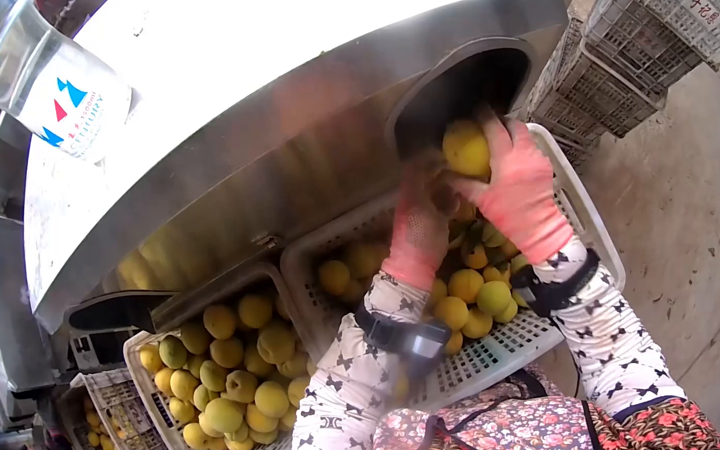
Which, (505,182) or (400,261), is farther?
(400,261)

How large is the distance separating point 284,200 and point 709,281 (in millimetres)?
3393

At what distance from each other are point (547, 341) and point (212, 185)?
1.717ft

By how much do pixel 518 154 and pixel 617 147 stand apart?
84.91 inches

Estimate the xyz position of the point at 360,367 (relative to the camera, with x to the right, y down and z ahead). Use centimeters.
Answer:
(-0.5, 15.3, 32.0)

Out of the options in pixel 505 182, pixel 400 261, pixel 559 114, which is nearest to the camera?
pixel 505 182

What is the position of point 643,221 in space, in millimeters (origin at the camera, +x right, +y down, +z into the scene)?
(1962, -4, 1555)

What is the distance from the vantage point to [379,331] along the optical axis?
327mm

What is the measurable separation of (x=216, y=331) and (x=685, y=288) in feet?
9.930

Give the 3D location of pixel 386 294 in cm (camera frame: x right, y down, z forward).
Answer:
(2.8, 7.5, 33.9)

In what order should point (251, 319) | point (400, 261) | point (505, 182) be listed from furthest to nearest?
1. point (251, 319)
2. point (400, 261)
3. point (505, 182)

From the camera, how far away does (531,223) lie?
0.919 feet

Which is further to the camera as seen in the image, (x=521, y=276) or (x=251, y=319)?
(x=251, y=319)

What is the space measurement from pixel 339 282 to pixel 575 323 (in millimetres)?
442

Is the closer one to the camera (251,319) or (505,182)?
(505,182)

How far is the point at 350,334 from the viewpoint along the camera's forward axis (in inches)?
13.39

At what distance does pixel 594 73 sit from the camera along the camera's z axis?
2.559ft

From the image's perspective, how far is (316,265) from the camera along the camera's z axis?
646 mm

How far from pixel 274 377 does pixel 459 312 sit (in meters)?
0.415

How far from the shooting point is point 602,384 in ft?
0.771

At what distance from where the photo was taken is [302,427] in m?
0.289

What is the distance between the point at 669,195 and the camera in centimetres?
151.8

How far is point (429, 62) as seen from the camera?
0.786 feet
